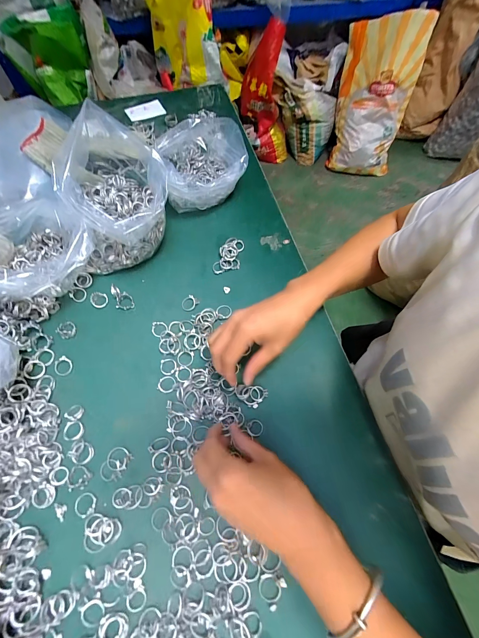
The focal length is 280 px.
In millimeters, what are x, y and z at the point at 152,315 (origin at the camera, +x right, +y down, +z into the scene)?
(-121, -6, 383)

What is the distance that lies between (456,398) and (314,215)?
140.4 cm

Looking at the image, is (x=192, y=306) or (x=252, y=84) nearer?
(x=192, y=306)

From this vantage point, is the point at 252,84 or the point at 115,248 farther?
the point at 252,84

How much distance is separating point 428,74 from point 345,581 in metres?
2.202

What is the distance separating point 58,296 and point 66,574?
0.310 m

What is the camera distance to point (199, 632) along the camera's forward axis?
9.76 inches

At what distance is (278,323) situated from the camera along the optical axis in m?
0.287

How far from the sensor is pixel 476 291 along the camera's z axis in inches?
7.87

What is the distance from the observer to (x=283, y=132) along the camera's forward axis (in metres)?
1.597

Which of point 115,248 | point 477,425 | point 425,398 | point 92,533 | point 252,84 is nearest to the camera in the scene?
point 477,425

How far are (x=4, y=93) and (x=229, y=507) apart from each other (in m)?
1.858

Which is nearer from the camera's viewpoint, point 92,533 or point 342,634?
point 342,634

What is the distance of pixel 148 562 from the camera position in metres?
0.269

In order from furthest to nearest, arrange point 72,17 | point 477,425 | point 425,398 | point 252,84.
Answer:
point 252,84
point 72,17
point 425,398
point 477,425

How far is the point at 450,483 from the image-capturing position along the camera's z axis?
197 millimetres

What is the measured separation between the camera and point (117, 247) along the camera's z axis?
38.5 centimetres

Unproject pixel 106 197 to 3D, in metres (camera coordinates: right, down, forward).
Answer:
(-0.185, -0.170, 0.385)

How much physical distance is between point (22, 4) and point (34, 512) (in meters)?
1.684

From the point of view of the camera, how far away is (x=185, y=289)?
1.319 ft

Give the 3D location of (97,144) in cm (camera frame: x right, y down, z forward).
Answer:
(-23.4, -28.8, 45.5)

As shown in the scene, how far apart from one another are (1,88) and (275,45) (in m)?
1.217

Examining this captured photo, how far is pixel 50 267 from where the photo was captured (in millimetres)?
387
